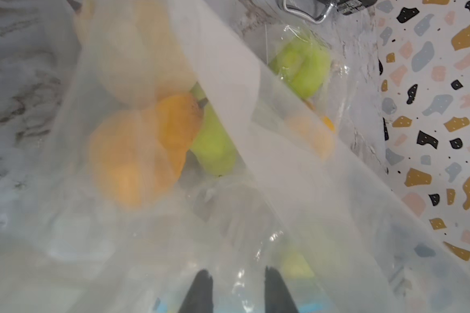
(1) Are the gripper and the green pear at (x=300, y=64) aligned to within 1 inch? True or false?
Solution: false
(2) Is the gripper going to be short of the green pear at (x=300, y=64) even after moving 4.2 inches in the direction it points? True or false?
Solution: true
